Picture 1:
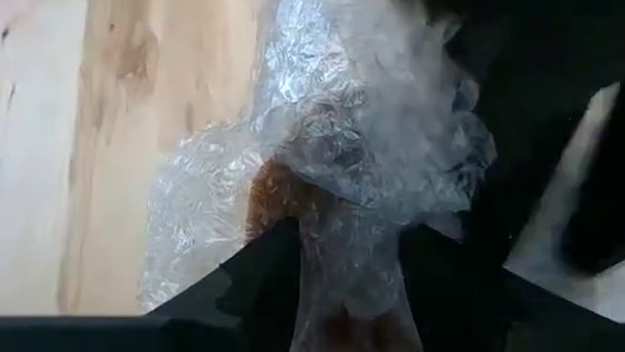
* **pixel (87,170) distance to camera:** 0.185 metres
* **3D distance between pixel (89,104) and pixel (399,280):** 0.169 metres
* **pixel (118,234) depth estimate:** 0.177 metres
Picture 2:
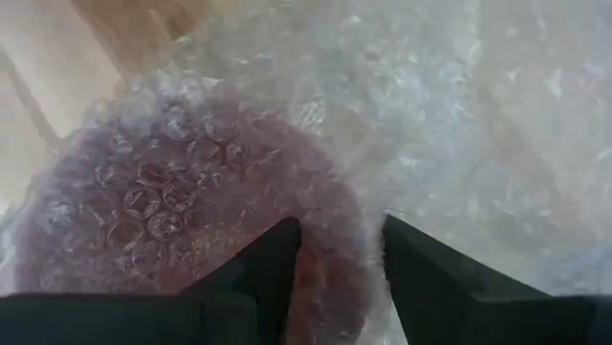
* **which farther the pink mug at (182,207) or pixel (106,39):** pixel (106,39)
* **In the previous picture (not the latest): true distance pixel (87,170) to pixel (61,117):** 0.031 metres
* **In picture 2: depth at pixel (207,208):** 0.119 metres
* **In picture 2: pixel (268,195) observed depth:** 0.119 metres
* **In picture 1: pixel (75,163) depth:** 0.186 metres
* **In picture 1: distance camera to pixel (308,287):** 0.106 metres
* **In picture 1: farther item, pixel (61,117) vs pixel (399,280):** pixel (61,117)
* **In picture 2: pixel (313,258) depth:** 0.116 metres
